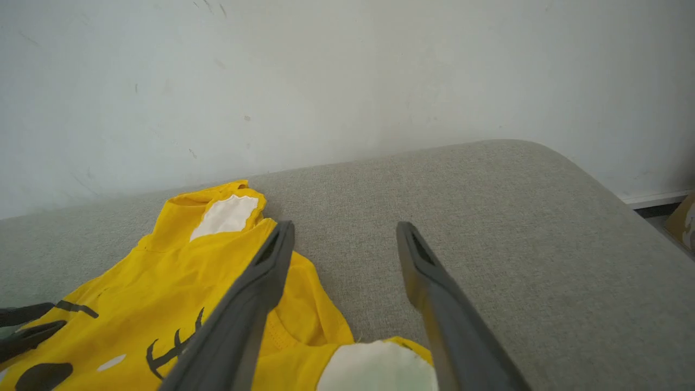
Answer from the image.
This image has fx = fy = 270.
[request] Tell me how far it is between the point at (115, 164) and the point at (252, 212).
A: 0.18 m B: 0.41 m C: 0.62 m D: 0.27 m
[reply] B: 0.41 m
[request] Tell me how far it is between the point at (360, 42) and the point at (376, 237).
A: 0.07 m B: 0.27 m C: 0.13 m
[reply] B: 0.27 m
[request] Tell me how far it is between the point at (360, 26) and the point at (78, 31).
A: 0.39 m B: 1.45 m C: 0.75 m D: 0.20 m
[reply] A: 0.39 m
